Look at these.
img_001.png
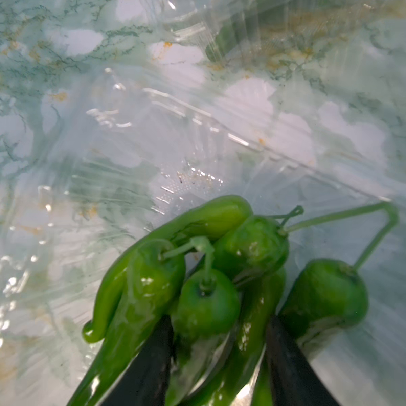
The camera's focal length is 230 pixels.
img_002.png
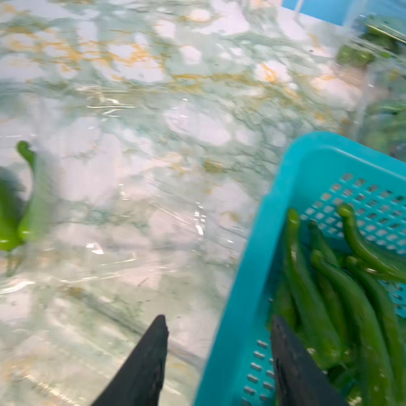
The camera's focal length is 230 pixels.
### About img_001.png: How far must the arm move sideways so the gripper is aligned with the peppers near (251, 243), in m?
0.016 meters right.

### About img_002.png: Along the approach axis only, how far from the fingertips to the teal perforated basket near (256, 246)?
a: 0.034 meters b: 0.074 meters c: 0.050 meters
c

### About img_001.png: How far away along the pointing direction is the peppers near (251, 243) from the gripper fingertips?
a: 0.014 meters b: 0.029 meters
a

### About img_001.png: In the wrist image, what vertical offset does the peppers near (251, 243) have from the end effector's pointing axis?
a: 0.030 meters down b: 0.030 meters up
b

